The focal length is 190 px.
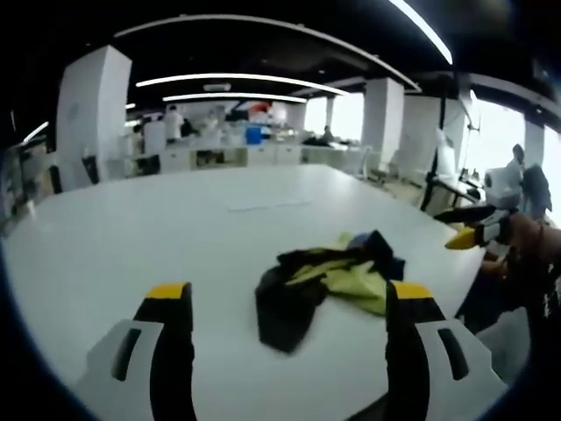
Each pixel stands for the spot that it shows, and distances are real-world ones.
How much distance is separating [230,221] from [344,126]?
5852 mm

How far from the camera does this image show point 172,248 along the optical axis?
1.189 ft

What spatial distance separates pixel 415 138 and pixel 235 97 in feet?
18.962

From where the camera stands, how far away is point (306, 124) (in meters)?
6.245

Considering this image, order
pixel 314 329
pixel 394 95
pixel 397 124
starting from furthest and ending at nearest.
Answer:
pixel 397 124 > pixel 394 95 > pixel 314 329

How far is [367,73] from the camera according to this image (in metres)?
3.454

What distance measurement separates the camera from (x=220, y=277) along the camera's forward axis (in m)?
0.309

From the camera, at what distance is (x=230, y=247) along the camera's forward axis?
1.295 feet

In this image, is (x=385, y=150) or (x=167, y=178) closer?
(x=167, y=178)

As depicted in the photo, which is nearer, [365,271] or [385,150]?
[365,271]

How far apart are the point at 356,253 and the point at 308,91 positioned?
6.928 m

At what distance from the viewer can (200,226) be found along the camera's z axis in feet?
1.516

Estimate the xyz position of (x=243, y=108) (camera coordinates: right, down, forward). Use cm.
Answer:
(-147.1, -327.5, 553.9)

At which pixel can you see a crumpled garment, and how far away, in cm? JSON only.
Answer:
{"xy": [326, 279], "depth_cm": 30.0}

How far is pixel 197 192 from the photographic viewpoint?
0.690m

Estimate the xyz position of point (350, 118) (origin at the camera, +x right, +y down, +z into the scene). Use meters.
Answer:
(1.971, -2.723, 5.156)

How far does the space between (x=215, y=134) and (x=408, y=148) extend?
14.933 feet

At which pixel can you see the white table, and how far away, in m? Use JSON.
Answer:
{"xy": [175, 228], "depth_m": 0.440}

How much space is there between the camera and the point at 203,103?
17.351 feet
